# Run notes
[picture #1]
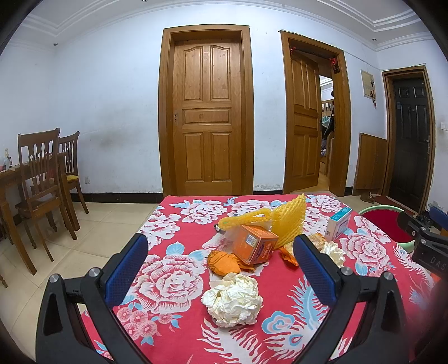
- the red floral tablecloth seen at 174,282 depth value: 19.9 cm.
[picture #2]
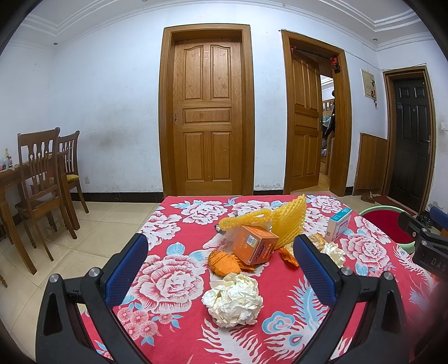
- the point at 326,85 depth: 267.1 cm.
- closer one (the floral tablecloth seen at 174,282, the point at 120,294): The point at 120,294.
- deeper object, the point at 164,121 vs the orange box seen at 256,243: The point at 164,121.
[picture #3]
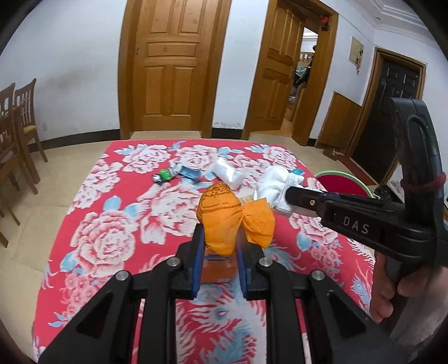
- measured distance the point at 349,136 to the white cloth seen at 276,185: 284.3 cm.
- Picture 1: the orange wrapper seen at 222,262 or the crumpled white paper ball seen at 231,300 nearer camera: The crumpled white paper ball.
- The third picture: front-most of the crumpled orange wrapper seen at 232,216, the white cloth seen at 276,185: The crumpled orange wrapper.
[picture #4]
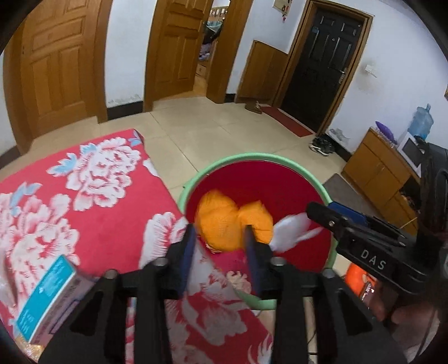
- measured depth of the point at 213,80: 180.8 cm.
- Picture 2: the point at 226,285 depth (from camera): 16.6 cm.
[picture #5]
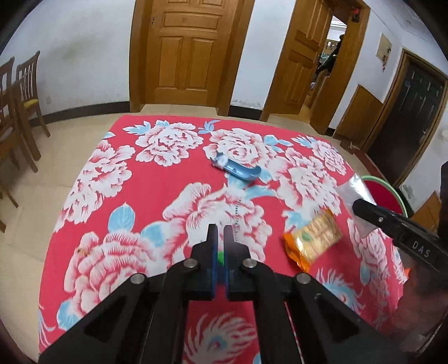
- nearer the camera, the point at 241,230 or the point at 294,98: The point at 241,230.
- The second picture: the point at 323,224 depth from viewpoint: 33.6 cm.
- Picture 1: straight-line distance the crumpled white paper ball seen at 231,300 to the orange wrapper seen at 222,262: 8.7 cm.
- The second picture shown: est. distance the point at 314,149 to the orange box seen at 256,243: 240.1 cm.
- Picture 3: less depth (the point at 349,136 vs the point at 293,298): The point at 293,298.
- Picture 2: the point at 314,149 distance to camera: 216.7 cm.
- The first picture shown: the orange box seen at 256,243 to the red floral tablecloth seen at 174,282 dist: 12.3 cm.
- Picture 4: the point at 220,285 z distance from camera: 12.9 cm.
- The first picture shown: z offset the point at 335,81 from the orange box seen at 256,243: 139.7 cm.
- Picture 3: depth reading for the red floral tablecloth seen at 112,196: 25.8 cm.
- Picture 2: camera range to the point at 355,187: 187.2 cm.
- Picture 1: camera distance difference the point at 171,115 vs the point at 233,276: 153.7 cm.
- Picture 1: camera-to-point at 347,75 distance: 142.9 cm.
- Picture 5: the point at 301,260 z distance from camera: 14.7 cm.
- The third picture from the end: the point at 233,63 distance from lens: 132.1 cm.
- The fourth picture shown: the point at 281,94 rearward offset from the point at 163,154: 115.2 cm.
